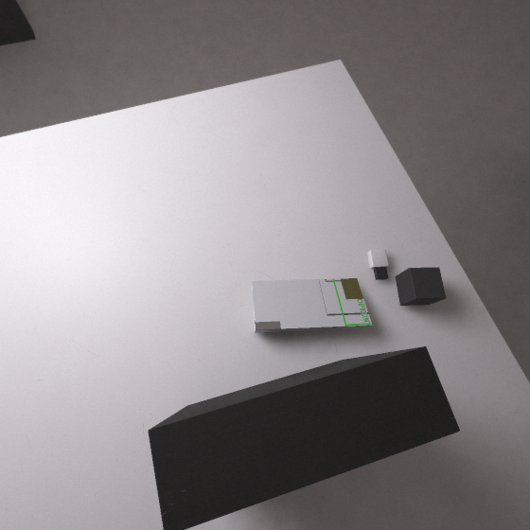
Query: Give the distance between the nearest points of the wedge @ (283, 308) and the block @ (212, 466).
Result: 3 cm
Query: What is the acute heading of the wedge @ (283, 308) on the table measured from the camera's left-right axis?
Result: 3 degrees
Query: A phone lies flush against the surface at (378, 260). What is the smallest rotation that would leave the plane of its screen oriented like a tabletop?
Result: 1 degree
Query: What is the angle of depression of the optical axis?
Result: 71 degrees
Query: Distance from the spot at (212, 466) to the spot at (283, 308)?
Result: 17 cm
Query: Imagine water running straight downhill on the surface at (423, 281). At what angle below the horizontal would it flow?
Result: 0 degrees
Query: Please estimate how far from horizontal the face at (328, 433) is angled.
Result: 0 degrees
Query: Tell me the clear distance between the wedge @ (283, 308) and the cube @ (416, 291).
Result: 4 cm
